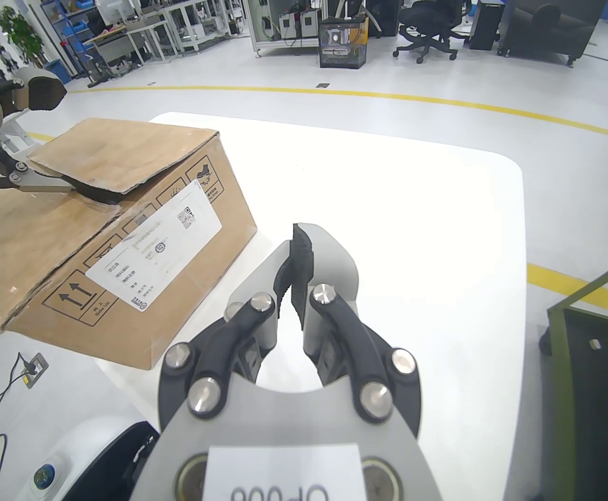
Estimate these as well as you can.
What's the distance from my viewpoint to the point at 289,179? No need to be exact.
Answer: The camera is separated from the point at 289,179 by 43 centimetres.
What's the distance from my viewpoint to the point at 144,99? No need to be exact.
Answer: The camera is separated from the point at 144,99 by 278 centimetres.
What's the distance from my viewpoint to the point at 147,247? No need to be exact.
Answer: The camera is separated from the point at 147,247 by 22 centimetres.
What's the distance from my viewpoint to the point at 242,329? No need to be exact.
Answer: The camera is separated from the point at 242,329 by 8 centimetres.
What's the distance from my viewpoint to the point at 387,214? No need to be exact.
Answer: The camera is separated from the point at 387,214 by 35 centimetres.
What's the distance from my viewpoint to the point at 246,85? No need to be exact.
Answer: The camera is separated from the point at 246,85 by 248 centimetres.
